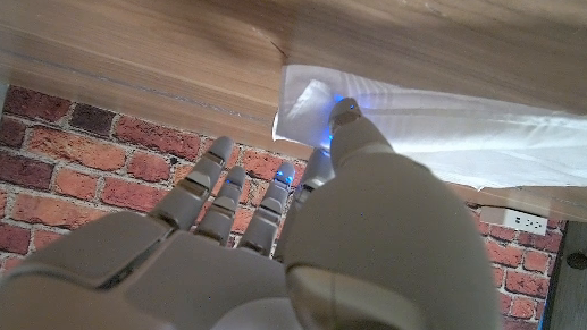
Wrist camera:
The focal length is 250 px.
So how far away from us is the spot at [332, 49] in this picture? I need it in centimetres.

18.2 cm, roughly.

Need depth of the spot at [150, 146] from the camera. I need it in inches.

22.7 in, roughly.

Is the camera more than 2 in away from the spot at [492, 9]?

Yes.

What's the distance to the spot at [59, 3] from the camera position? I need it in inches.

Approximately 7.4 in.

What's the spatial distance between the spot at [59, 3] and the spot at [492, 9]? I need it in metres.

It's about 0.279 m.

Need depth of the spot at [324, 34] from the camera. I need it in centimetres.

It's about 16.8 cm away.

